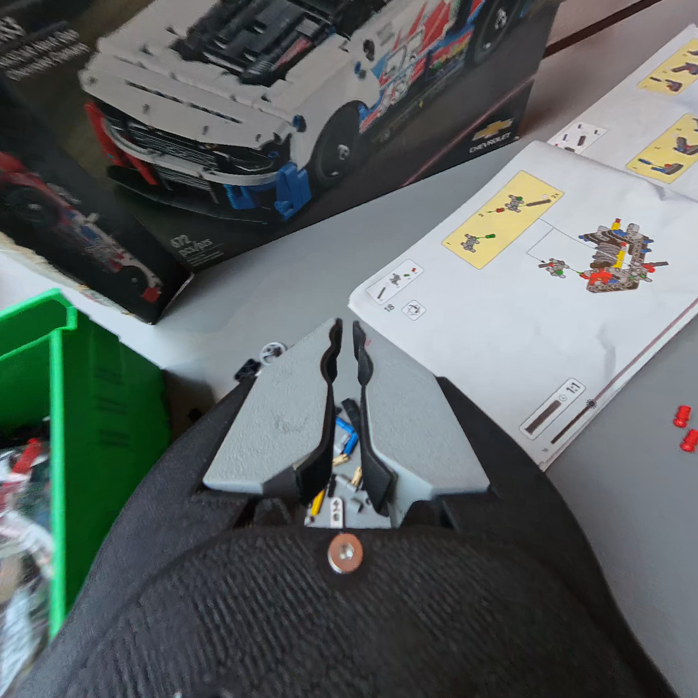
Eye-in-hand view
Prompt: At what distance from the camera does the open instruction booklet at (529, 321) appear?
(a) 9.1 in
(b) 13.3 in
Response: a

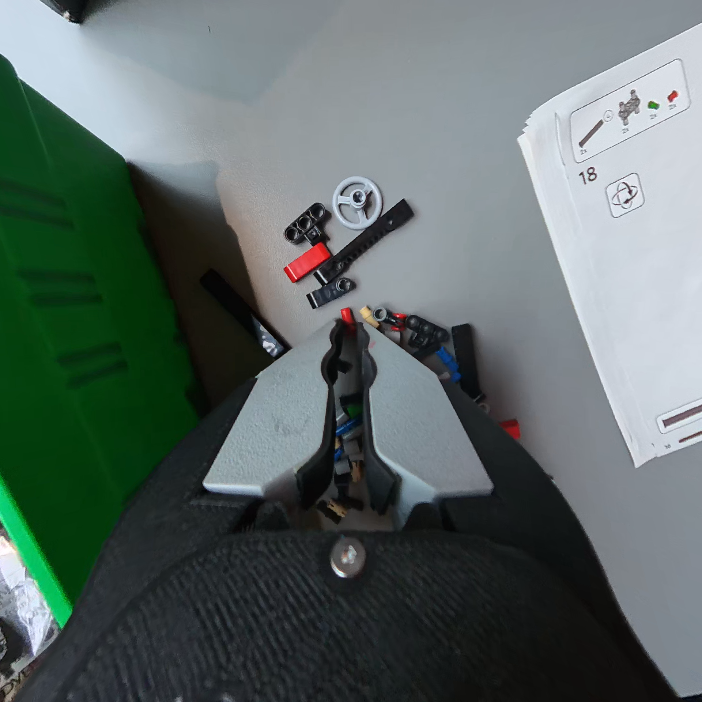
Prompt: At what distance from the camera does the spot at pixel (661, 639) appear?
(a) 2.2 in
(b) 7.9 in
(c) 4.2 in
(d) 14.9 in
Response: b

